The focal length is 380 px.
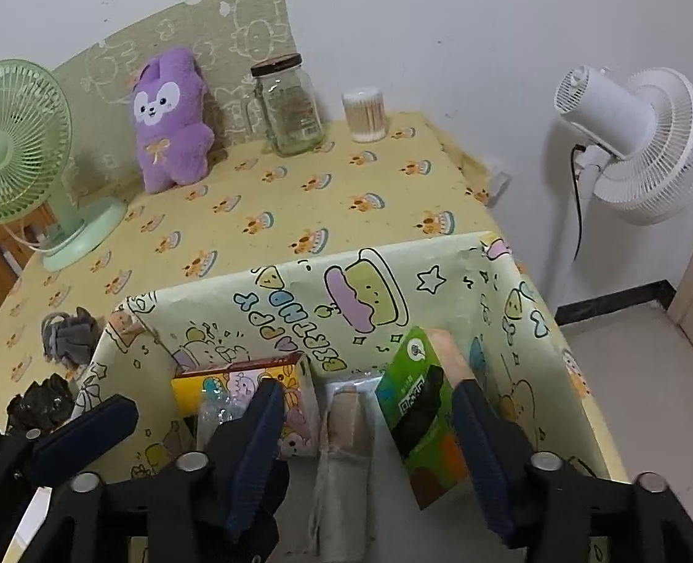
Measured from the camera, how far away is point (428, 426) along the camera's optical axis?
15.1cm

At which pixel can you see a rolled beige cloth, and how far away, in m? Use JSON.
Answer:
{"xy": [343, 461], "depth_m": 0.165}

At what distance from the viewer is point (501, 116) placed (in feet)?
1.984

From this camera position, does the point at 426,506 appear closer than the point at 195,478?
No

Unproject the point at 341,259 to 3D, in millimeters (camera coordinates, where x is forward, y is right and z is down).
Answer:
(165, -2, -9)

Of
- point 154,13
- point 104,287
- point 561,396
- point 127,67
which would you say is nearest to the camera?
point 561,396

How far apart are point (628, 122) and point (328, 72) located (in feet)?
1.562

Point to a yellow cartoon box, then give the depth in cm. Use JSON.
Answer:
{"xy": [242, 381], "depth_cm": 17.7}

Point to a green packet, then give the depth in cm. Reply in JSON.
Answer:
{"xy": [419, 412], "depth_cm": 15.9}

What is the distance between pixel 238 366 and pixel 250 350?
1.2cm

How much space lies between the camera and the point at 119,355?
0.528ft

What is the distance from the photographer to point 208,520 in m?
0.060

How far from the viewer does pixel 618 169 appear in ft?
1.559

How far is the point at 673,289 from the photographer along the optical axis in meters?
0.932

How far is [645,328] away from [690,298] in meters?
0.198

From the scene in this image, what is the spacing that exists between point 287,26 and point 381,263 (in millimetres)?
519

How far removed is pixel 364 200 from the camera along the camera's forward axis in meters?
0.388

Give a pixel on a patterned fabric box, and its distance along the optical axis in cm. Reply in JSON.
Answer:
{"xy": [493, 264], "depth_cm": 15.3}

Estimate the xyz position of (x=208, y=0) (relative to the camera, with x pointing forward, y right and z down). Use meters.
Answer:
(0.443, -0.222, -0.438)

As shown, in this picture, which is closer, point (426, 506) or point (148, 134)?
point (426, 506)

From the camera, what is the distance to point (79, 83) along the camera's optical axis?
0.487 metres
